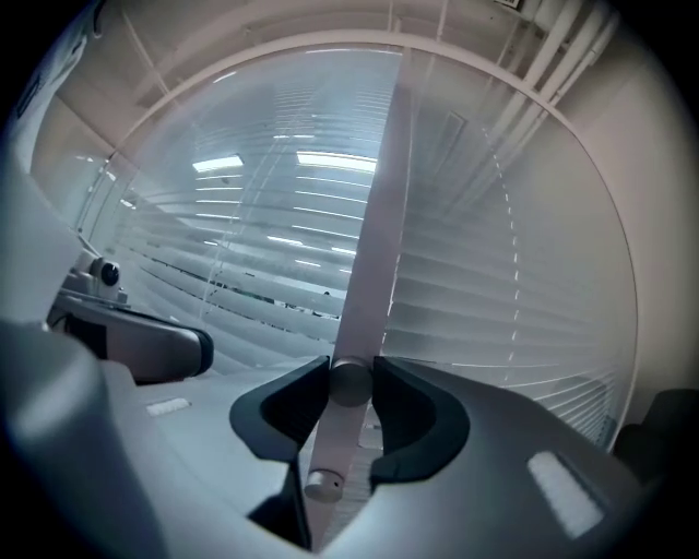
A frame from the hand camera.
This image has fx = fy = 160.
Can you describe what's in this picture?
A wide-angle view past a grey gripper with black fingertips shows a large window with pale horizontal blinds, ceiling light reflections in the glass, and pipes overhead.
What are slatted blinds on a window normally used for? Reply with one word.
Shading
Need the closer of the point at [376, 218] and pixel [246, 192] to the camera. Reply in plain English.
The point at [376, 218] is closest.
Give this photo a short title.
Gripper facing window blinds
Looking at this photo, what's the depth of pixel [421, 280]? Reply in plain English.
150 millimetres.
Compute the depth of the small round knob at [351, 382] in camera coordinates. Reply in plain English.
Around 98 millimetres.
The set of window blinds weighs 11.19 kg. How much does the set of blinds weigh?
The set of blinds weighs 11.19 kg.
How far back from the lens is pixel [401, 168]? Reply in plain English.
Estimated at 127 millimetres.
